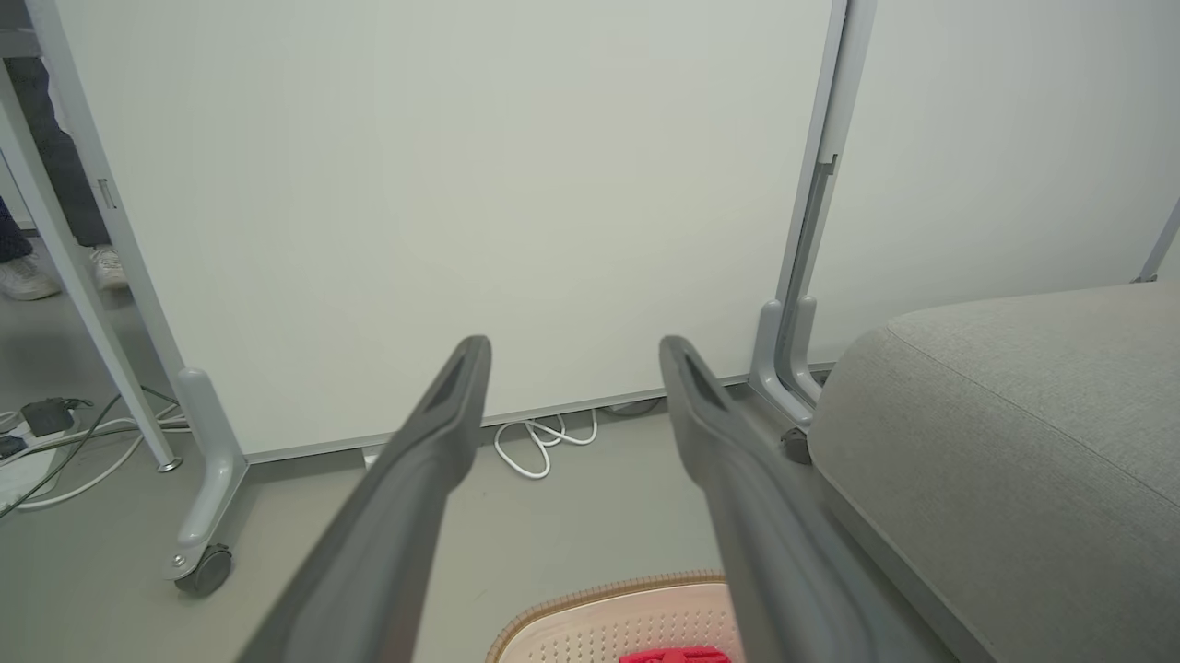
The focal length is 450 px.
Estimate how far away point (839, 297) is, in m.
0.895
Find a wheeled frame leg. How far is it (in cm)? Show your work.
Pixel: (198, 563)
Edge pixels: (199, 595), (214, 389)
Apparent size = sqrt((214 - 199)**2 + (595 - 389)**2) = 207 px
Actual size ~ 27.8 cm
Distance from the camera = focal length * actual size / apparent size = 450 * 27.8 / 207 = 60.4 cm
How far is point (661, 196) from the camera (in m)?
0.704
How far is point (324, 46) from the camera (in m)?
0.513
